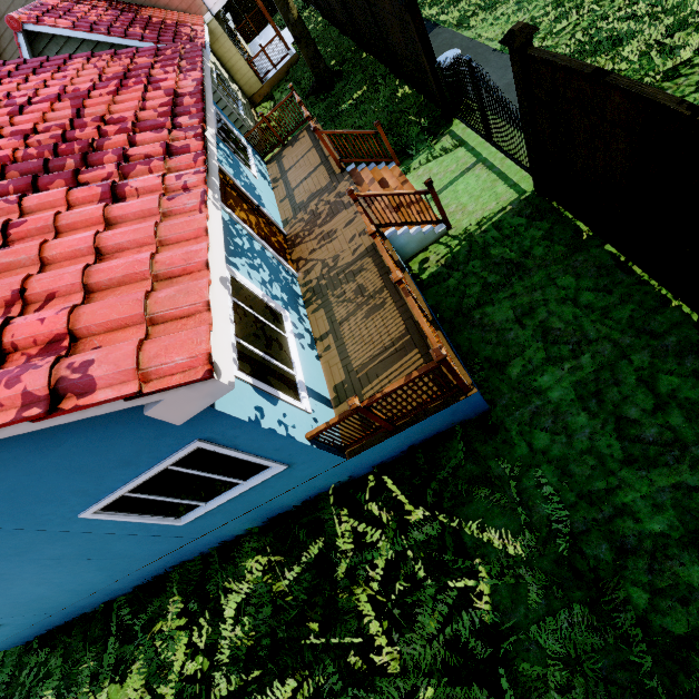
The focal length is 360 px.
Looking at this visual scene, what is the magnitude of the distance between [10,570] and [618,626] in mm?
7306

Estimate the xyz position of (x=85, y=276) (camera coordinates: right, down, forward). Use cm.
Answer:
(-230, -63, 308)

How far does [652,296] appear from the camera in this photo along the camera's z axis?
465 centimetres

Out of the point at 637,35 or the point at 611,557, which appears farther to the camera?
the point at 637,35

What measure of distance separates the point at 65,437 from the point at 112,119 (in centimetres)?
520

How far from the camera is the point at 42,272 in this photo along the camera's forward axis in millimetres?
3289

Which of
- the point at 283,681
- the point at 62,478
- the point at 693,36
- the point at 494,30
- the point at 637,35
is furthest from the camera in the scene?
the point at 494,30

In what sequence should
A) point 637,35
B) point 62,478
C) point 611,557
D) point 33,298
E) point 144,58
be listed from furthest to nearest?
1. point 144,58
2. point 637,35
3. point 611,557
4. point 62,478
5. point 33,298

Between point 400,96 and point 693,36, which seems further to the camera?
point 400,96

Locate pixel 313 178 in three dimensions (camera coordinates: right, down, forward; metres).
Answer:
(-0.92, -4.33, 9.03)

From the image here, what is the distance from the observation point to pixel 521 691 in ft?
12.6

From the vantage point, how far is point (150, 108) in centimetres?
595

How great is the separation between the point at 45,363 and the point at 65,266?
53.1 inches

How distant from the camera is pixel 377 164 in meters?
9.18

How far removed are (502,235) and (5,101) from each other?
29.7ft

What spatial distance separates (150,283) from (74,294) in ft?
2.07

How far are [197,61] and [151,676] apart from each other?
1192 cm

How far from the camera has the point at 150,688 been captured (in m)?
5.81

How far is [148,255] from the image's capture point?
318 centimetres

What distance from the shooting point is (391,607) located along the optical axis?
486 centimetres

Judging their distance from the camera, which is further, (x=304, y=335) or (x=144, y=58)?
(x=144, y=58)

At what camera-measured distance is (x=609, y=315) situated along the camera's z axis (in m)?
4.80

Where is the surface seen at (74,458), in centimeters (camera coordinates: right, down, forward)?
(-255, 100, 328)
